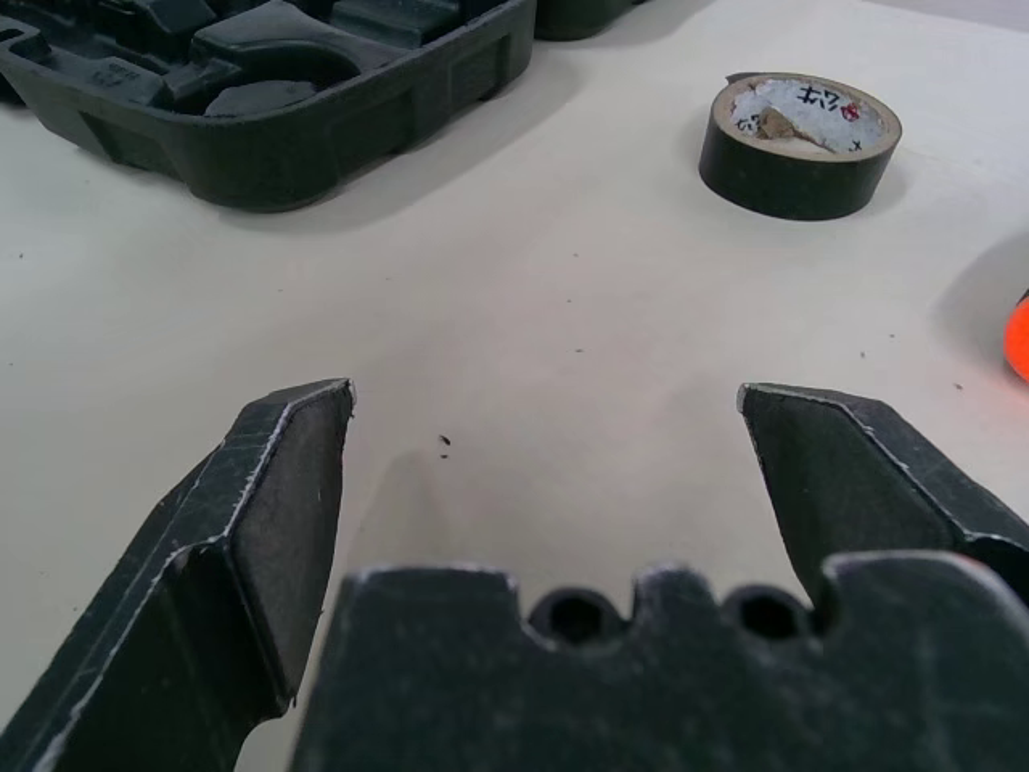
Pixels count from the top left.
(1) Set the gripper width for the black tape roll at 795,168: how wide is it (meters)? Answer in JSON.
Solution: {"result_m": 0.048}
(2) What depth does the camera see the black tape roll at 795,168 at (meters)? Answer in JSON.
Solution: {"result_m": 0.173}
